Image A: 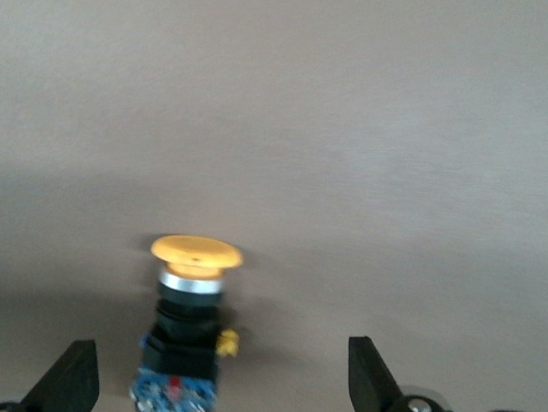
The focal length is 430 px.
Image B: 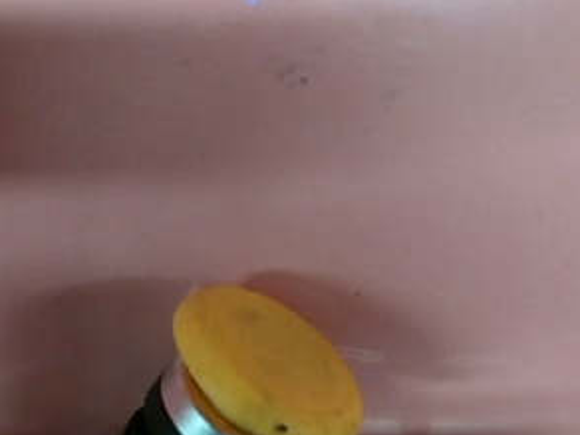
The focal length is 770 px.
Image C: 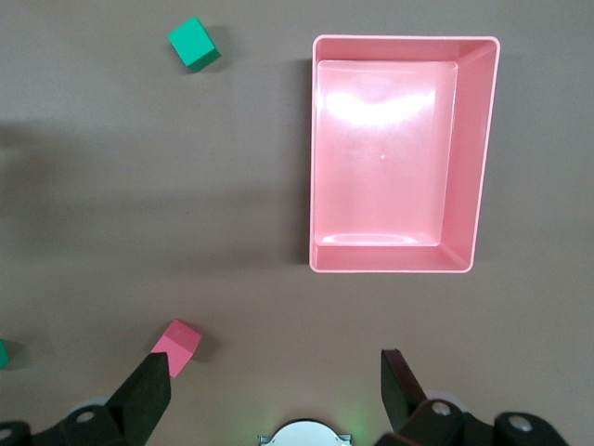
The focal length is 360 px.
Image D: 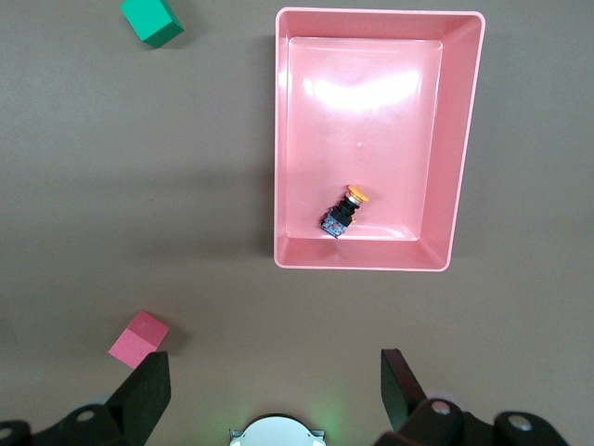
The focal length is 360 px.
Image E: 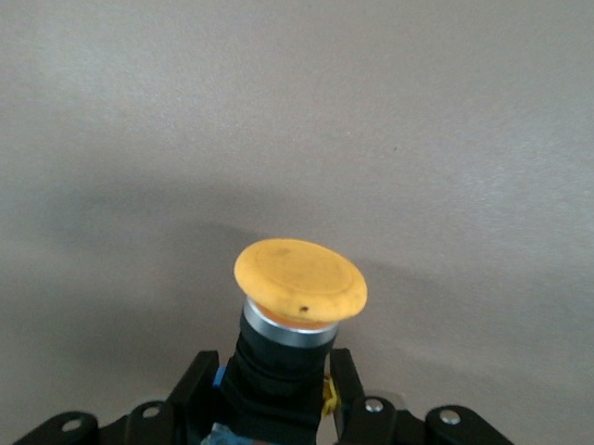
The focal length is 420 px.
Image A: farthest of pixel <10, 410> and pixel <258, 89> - pixel <258, 89>
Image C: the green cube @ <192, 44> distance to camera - 498mm
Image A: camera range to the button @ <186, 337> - 194mm
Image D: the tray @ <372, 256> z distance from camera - 535mm
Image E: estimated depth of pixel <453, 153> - 185mm
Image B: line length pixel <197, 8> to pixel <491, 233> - 70mm
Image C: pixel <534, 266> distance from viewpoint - 629mm
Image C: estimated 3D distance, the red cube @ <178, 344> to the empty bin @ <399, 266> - 389mm
